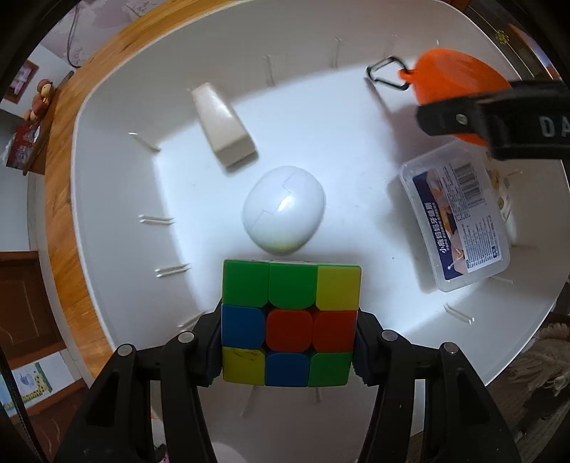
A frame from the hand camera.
The 3D distance between pixel (188, 370) and pixel (445, 289) comes to 5.7 inches.
Seen from the camera, pixel (208, 364) lies at a depth of 2.5 inches.
The z-distance from the camera to pixel (185, 371) is 2.1 inches.
The camera sees pixel (188, 370) at a depth of 2.3 inches.
In this image, the depth of pixel (234, 194) is roughly 5.8 inches.
In camera coordinates, pixel (274, 54) has a depth of 4.5 inches.
